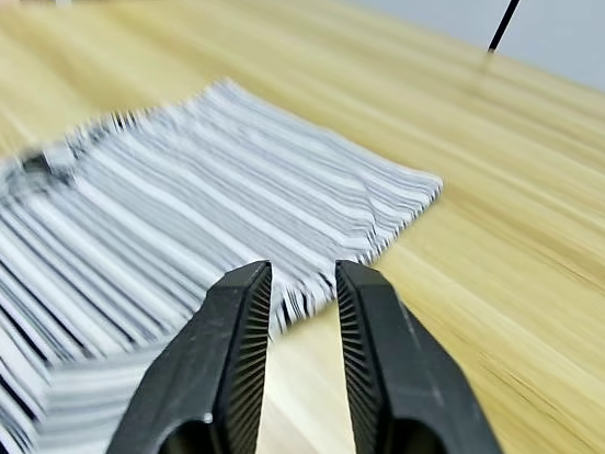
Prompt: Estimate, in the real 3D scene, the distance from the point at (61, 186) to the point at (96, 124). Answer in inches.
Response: 4 in

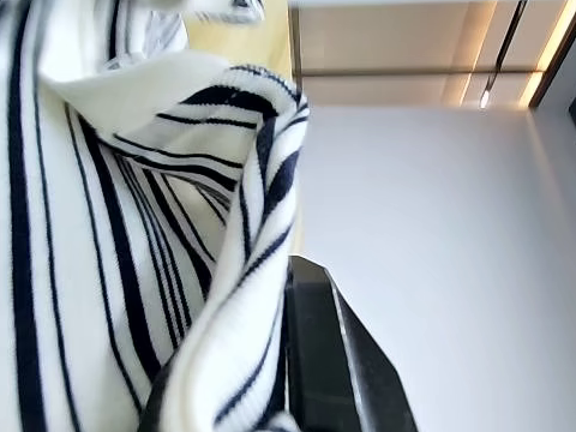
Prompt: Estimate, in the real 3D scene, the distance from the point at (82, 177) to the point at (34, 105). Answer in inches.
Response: 1 in

